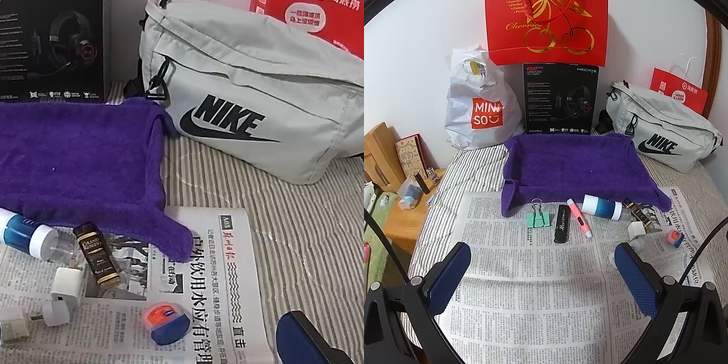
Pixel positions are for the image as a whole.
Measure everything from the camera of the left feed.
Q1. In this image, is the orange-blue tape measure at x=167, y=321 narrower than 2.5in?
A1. yes

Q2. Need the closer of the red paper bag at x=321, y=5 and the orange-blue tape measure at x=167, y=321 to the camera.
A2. I'd say the orange-blue tape measure.

